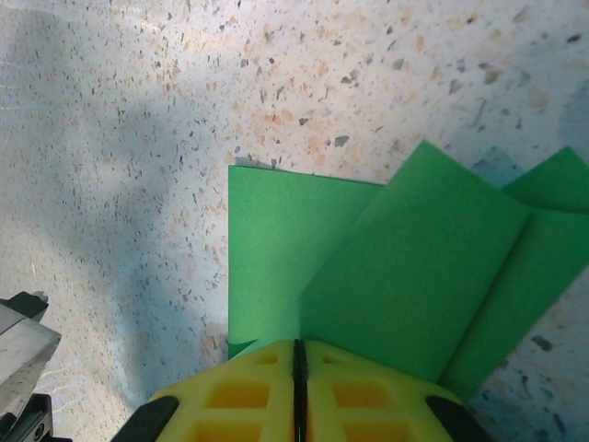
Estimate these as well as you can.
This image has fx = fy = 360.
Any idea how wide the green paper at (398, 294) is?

It's about 2.7 centimeters across.

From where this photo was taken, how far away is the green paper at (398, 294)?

About 7.1 centimeters.

